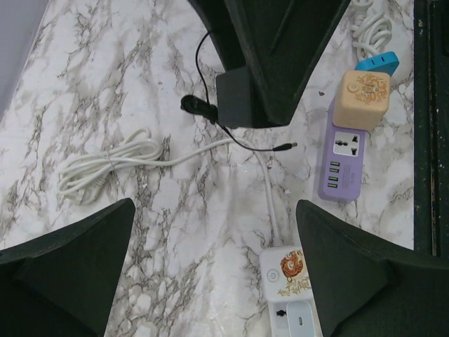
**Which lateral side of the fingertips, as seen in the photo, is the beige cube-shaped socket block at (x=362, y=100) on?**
right

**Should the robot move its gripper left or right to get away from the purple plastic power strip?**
left

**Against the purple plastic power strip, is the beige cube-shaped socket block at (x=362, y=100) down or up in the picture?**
up

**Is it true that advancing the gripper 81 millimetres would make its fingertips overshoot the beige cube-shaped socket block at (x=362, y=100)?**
No

